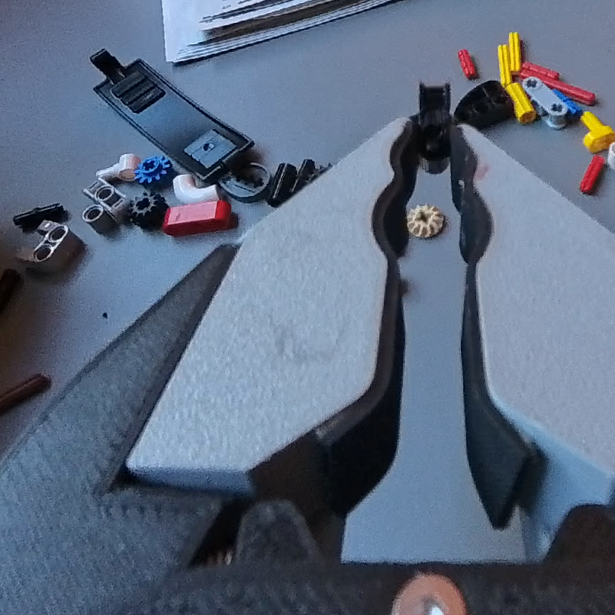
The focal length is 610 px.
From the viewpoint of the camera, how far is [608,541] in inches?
2.31

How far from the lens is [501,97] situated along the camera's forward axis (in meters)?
0.21

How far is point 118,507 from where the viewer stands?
72mm

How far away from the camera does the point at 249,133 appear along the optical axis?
9.84 inches
